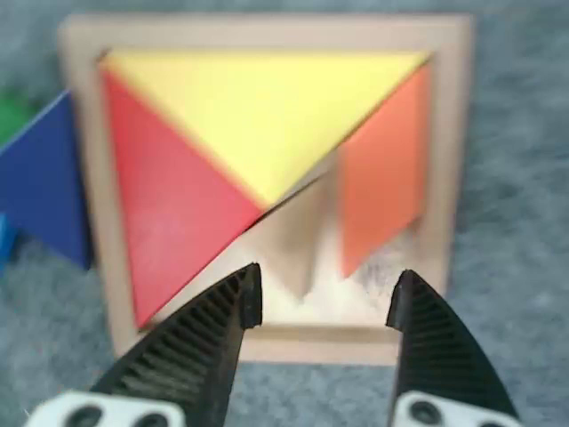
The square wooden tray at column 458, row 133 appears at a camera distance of fourteen centimetres.
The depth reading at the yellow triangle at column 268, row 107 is fourteen centimetres.
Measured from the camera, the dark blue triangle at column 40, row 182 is fifteen centimetres away.
